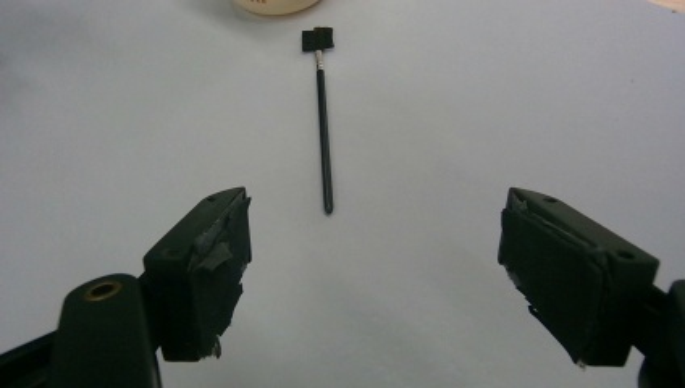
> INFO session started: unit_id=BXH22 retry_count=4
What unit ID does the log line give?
The unit ID in the log line is BXH22.
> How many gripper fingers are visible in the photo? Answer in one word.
Two
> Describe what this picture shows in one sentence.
A robot gripper's two dark, worn fingers are open over a pale surface where a thin black stick-like tool with a dark, blocky head lies, with part of a cream-colored object at the top edge.
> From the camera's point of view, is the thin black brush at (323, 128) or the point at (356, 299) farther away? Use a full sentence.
In this photo, of the point at (356, 299) and the thin black brush at (323, 128), the more distant one is the thin black brush at (323, 128).
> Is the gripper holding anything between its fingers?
No, the gripper's fingers are open and not holding anything.
